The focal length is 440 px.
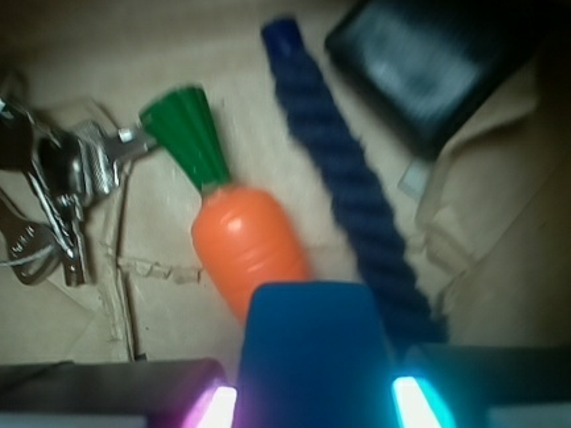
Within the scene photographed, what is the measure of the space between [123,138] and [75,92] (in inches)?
0.97

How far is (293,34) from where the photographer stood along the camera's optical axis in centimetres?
13.8

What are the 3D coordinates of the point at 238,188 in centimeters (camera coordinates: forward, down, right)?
(13.3, -0.8, -1.4)

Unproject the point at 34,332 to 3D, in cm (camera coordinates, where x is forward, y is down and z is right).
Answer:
(15.1, 4.2, -8.9)

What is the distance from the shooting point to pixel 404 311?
0.423 feet

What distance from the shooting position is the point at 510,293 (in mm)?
139

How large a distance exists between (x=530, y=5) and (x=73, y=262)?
157 mm

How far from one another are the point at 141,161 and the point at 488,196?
0.116 metres

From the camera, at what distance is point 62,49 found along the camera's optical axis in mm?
147

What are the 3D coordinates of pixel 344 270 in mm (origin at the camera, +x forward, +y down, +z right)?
(145, 19, 20)

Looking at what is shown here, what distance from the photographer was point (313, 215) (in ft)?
0.478

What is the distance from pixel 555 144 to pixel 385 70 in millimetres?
62

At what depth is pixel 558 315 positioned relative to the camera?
5.40 inches

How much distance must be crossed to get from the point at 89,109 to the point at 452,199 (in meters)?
0.126

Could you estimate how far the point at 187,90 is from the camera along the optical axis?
13.3 centimetres

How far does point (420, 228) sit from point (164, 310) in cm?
9.1

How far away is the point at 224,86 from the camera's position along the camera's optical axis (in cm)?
14.7

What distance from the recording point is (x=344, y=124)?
0.131 metres
